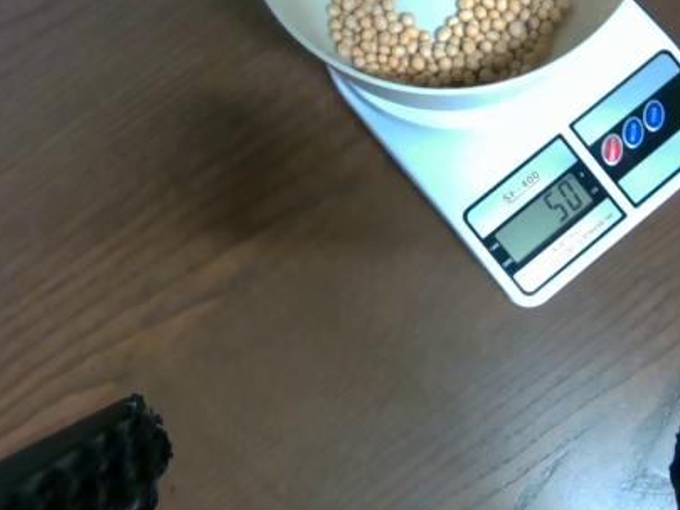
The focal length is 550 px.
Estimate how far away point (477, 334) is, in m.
0.30
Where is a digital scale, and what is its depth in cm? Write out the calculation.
Pixel: (544, 169)
Opposite edges: (426, 195), (645, 13)
Size in the image = √((645 − 426)² + (195 − 13)²) = 285 px
Actual size ≈ 15.4 cm
Distance from the camera = focal length × actual size ÷ size in the image = 550 × 15.4 ÷ 285 = 29.7 cm
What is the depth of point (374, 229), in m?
0.31
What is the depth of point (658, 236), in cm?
30.1
